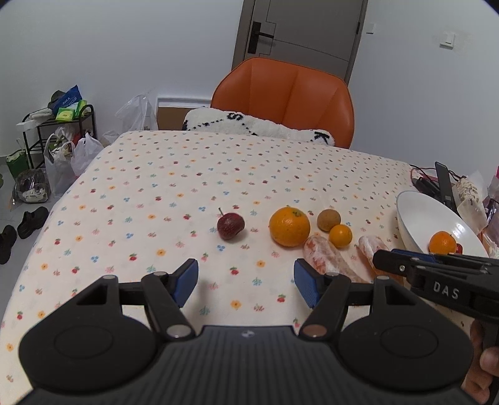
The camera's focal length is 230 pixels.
Operator: Edge to edge, how wide is the dark red stemmed fruit @ (231, 222)? (Unit: inches)
Robot: Something like 1.0 in.
Operator: If you measured from the camera, would the brown round fruit @ (328, 218) or the white plate be closer?
Robot: The brown round fruit is nearer.
Operator: I'd like to know the distance between the dark red stemmed fruit @ (231, 222) and the brown round fruit @ (328, 218). (Unit: inches)
Robot: My estimate is 4.2 in.
